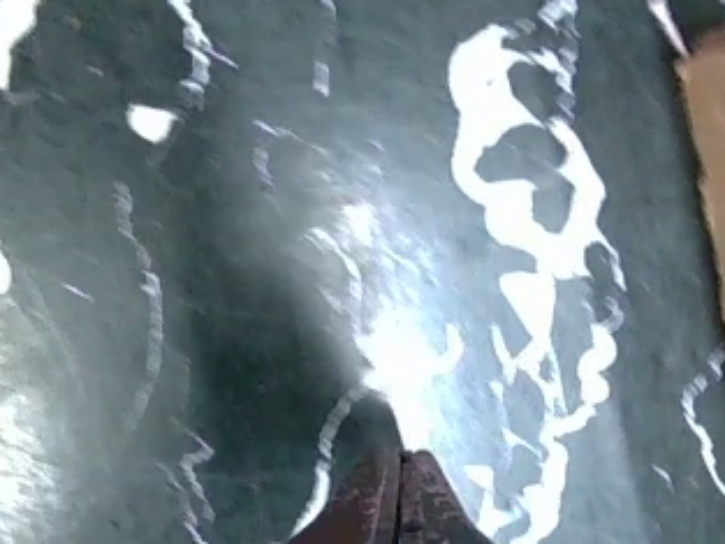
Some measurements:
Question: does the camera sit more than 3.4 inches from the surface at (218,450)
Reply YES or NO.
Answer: YES.

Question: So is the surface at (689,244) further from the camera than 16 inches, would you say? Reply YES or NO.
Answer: NO.

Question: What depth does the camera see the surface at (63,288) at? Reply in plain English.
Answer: The camera is 5.8 inches from the surface at (63,288).

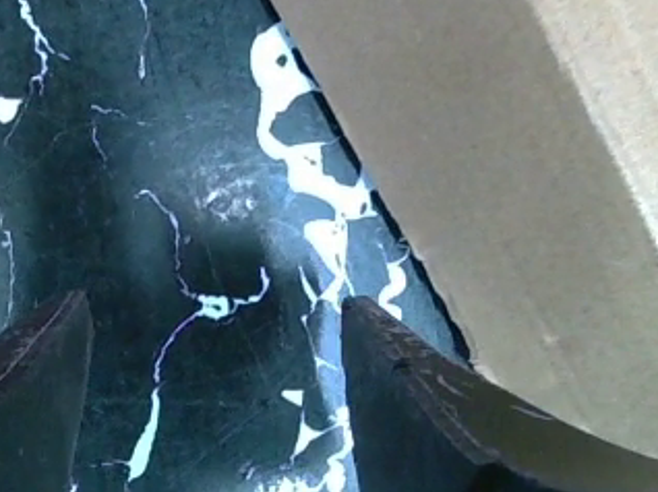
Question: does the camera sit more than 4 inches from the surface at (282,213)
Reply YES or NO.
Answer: YES.

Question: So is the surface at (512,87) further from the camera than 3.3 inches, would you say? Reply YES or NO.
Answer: YES.

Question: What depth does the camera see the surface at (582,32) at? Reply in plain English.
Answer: The camera is 4.9 inches from the surface at (582,32).

